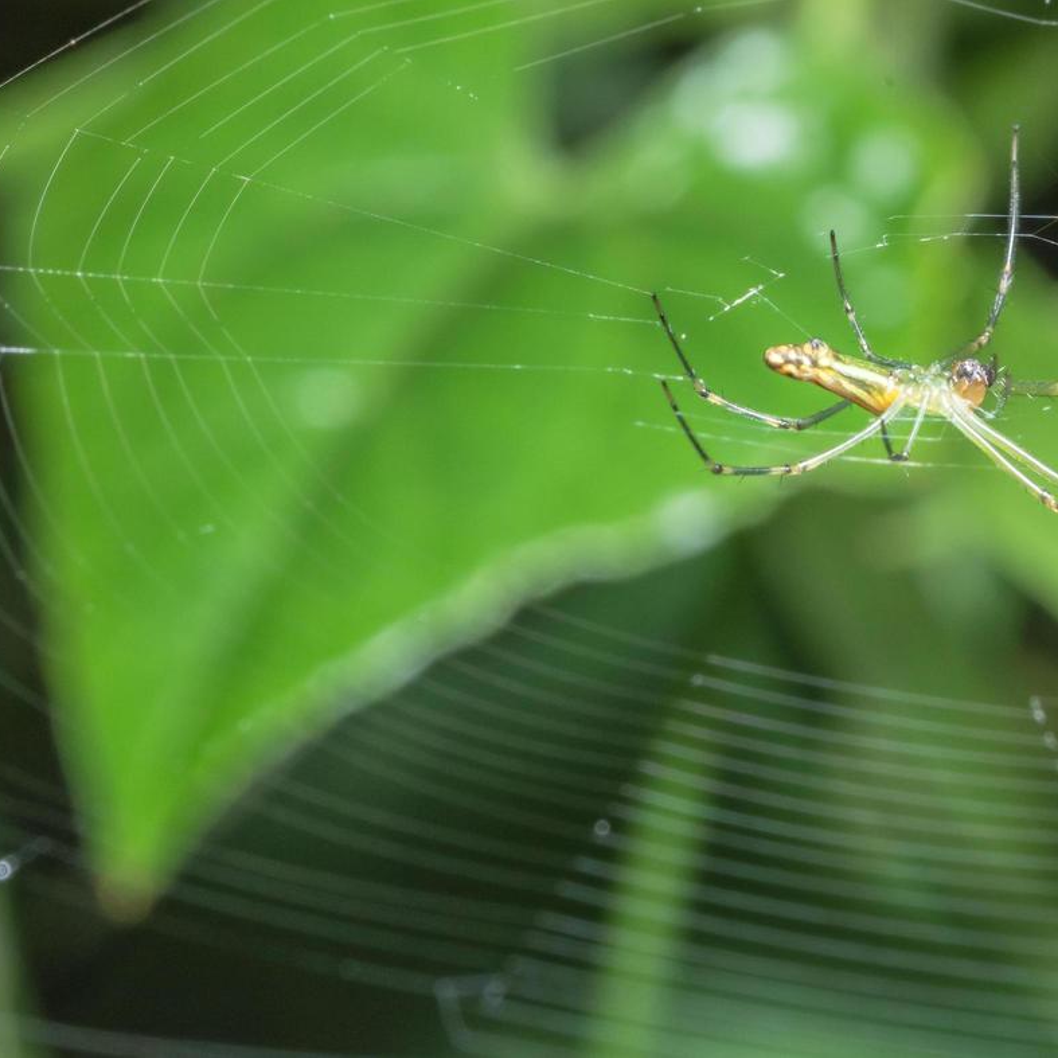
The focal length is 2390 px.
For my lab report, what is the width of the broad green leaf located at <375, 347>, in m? About 0.047 m.
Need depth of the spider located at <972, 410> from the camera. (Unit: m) It's 0.139 m away.
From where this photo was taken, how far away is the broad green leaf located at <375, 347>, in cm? Close to 12.1 cm.
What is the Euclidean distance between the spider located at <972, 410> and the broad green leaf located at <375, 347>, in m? Just about 0.036 m.
